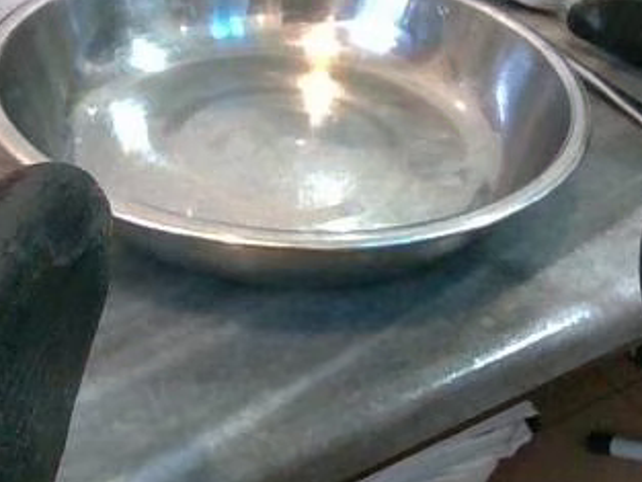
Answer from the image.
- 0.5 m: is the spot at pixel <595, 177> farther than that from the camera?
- No
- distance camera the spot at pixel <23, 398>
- Somewhere near 0.076 m.
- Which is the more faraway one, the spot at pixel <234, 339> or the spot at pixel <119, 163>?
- The farther one is the spot at pixel <119, 163>.
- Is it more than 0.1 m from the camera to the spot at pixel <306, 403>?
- Yes
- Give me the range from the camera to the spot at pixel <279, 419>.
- Around 0.169 m.
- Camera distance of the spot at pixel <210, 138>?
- 0.241 m or so.
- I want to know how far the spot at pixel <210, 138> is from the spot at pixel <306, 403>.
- Around 0.097 m, point to point.
